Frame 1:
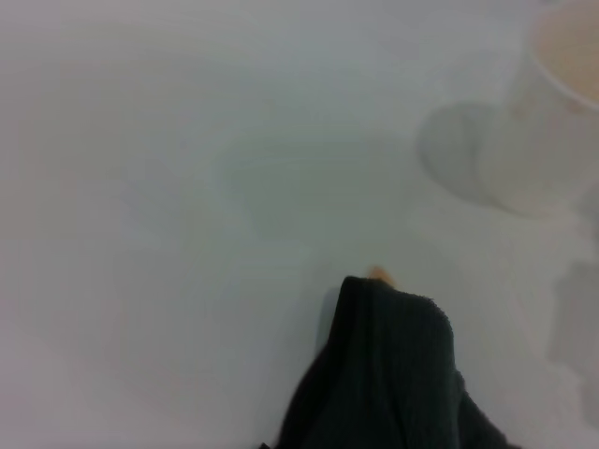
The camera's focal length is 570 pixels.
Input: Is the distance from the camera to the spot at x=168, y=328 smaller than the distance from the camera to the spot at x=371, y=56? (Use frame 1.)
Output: yes
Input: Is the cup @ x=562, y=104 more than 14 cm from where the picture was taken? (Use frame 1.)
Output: yes
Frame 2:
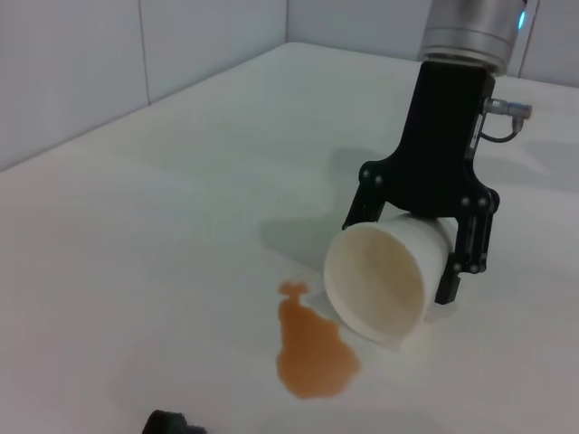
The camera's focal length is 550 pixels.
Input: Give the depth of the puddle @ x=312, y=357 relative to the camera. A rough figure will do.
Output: 33 cm
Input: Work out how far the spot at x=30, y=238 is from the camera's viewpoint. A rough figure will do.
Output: 42 cm
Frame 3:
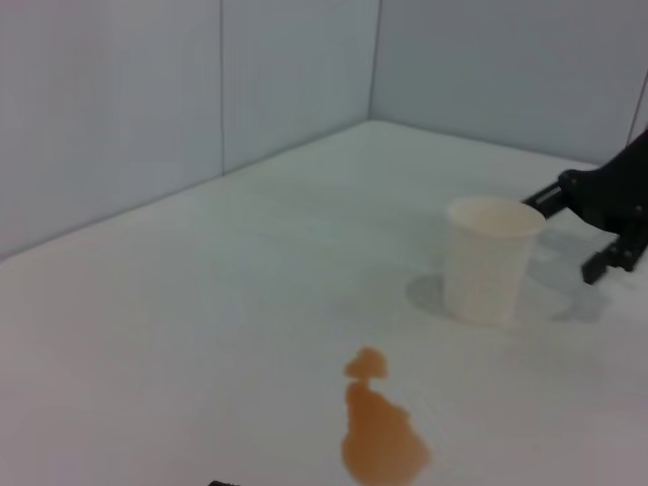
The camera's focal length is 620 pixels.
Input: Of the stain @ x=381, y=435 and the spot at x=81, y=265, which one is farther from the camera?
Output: the spot at x=81, y=265
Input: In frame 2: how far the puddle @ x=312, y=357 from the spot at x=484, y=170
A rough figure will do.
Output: 32 cm
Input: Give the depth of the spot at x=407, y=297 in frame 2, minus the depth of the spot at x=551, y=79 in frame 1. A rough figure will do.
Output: 11 cm
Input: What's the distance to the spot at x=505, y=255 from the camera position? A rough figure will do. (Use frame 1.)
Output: 26 cm
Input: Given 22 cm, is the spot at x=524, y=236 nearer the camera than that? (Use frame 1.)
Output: no
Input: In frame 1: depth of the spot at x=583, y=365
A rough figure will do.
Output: 24 cm
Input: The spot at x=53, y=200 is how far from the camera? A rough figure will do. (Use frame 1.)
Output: 25 cm
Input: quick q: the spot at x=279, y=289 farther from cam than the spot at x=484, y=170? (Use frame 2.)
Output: no
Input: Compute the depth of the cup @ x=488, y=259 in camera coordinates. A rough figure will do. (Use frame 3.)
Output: 43 cm
